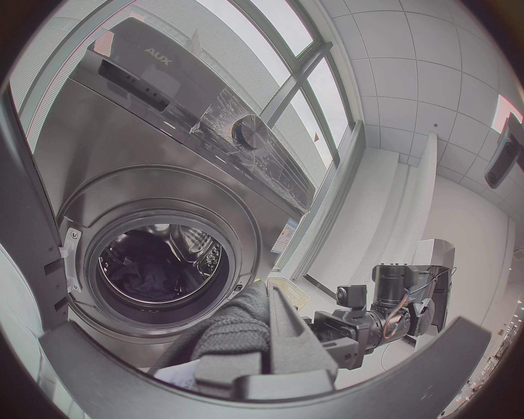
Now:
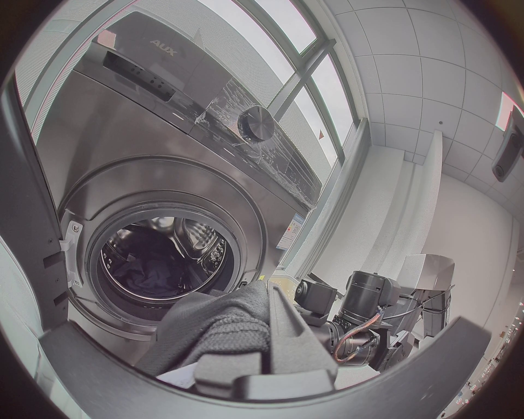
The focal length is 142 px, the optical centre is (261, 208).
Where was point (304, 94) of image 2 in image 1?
[300, 97]
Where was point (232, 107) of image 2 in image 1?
[226, 116]
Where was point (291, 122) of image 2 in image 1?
[287, 124]
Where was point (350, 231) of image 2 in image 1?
[345, 232]
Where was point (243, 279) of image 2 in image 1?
[238, 282]
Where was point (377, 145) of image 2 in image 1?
[372, 147]
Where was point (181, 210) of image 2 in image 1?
[176, 217]
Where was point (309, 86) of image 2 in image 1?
[304, 89]
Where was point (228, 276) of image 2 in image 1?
[224, 280]
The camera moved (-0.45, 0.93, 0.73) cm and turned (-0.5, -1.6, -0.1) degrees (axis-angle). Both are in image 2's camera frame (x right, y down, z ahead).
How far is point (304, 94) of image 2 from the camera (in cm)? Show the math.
Same point in image 1: (300, 97)
Lens distortion: too large to triangulate
Depth ≈ 112.4 cm
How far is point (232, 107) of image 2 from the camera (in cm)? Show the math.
Same point in image 1: (226, 116)
Lens distortion: too large to triangulate
Depth ≈ 18.3 cm
